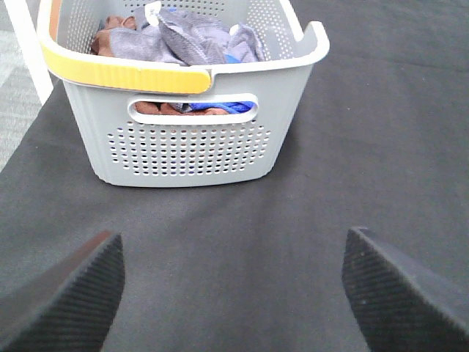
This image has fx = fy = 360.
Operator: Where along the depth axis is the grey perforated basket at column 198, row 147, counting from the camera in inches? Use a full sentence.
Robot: Along the camera's viewing axis, the grey perforated basket at column 198, row 147 is 15.1 inches out.
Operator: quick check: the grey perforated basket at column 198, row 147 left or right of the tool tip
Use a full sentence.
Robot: The side of the gripper that the grey perforated basket at column 198, row 147 is on is the left.
